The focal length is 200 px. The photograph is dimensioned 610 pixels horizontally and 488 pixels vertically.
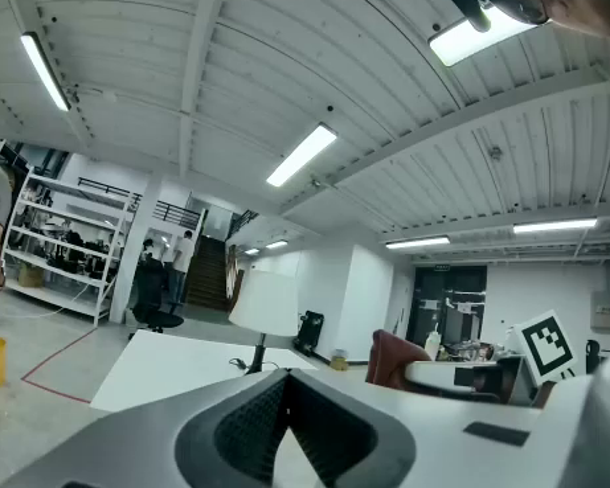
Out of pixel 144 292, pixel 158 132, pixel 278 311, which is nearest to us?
pixel 278 311

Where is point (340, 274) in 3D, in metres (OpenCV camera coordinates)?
(0.699, 0.582, 3.838)

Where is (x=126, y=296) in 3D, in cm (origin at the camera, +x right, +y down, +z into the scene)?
(-275.1, 73.8, 231.7)

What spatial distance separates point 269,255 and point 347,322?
3.557 meters

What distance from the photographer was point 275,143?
246.2cm

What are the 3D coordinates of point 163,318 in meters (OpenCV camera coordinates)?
(-1.757, 0.884, 2.007)

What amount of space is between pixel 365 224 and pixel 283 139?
236.4cm

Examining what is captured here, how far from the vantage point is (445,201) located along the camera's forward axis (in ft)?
8.899

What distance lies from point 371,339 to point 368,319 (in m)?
0.454

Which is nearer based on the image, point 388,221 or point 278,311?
point 278,311

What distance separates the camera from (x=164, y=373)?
0.436m

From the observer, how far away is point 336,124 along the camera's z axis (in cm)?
202.6

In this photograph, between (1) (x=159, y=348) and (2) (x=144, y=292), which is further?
(2) (x=144, y=292)

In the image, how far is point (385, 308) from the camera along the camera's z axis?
4133 millimetres

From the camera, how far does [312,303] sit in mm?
4158

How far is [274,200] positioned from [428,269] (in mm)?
4020

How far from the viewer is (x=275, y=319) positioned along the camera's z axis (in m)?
0.517

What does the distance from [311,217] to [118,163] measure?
3.784 m

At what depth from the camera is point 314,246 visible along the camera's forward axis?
15.887ft

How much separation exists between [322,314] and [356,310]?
26.65 inches

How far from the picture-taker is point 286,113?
198.9cm

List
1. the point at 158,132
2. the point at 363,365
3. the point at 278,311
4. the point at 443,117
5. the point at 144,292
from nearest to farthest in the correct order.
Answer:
the point at 278,311, the point at 443,117, the point at 144,292, the point at 158,132, the point at 363,365

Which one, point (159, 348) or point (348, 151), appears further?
point (348, 151)
